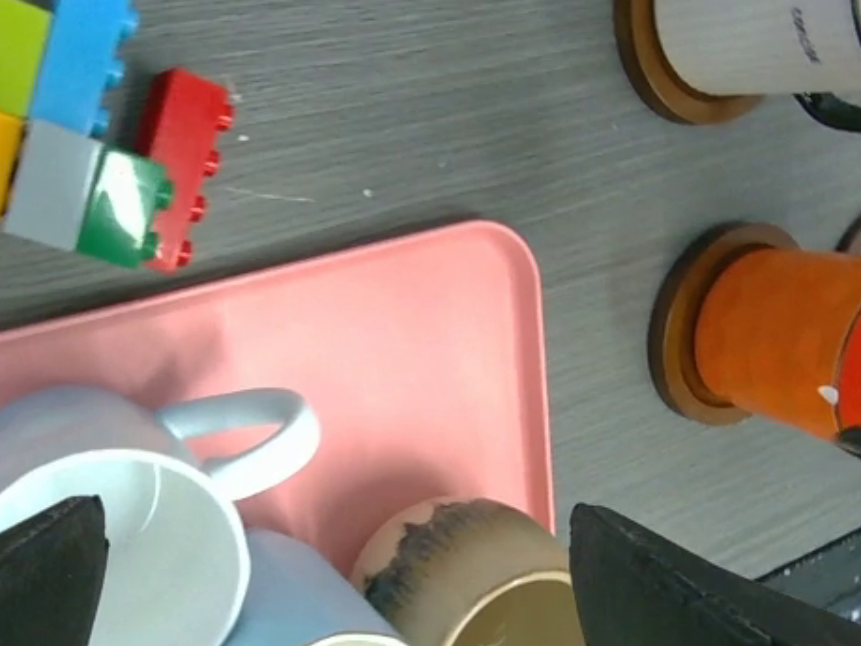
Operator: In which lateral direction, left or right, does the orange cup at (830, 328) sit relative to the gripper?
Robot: Right, as far as I can tell.
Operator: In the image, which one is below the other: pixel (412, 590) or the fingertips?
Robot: Pixel (412, 590) appears below the fingertips in the image.
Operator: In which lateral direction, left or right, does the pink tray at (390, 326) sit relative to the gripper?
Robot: Right, as far as I can tell.
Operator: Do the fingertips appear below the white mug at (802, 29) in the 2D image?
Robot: Yes.
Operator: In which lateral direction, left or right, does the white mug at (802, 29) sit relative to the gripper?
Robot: Right, as far as I can tell.
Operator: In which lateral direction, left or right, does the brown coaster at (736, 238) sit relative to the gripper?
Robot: Right, as far as I can tell.
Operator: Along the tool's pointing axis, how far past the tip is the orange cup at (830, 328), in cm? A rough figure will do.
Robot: 17 cm ahead.
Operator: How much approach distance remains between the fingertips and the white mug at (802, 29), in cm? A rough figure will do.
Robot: 21 cm more.
